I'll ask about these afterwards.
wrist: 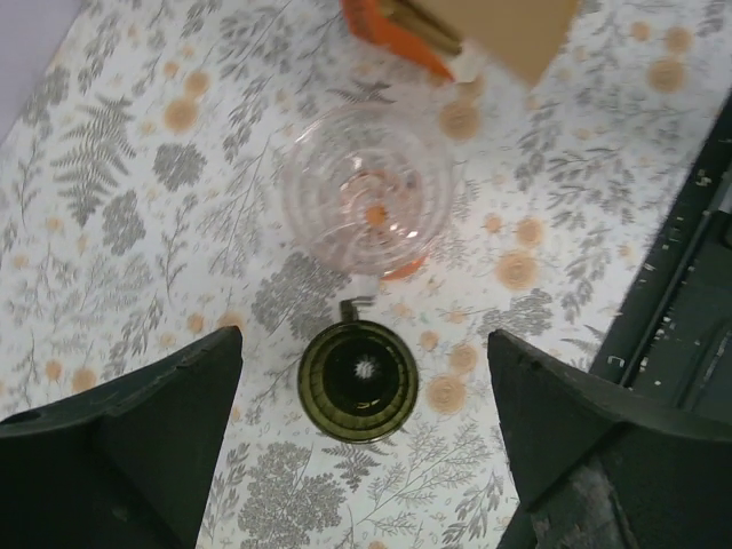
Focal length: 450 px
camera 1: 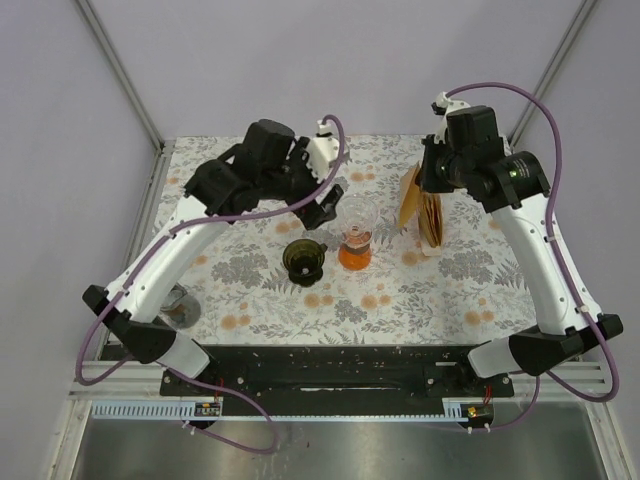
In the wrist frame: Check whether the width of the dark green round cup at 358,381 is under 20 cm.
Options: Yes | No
Yes
